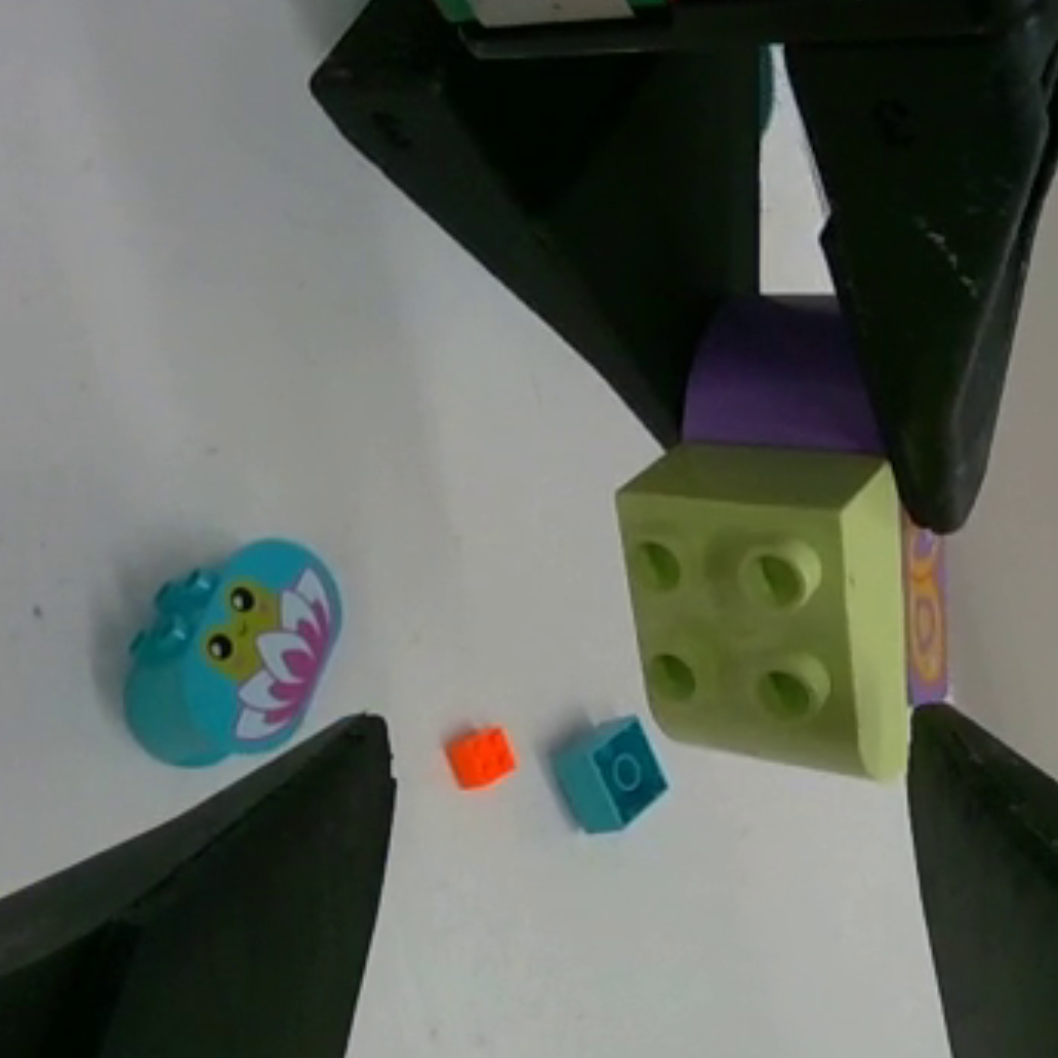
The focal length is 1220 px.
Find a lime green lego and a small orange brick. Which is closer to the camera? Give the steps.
Lime green lego: at (764, 552), depth ≈ 14.9 cm
Small orange brick: at (484, 761), depth ≈ 40.5 cm
Comparison: 14.9 < 40.5
Closer to the camera: lime green lego
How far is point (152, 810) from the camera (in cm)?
32.7
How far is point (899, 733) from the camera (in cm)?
16.9
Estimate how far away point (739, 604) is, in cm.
15.6
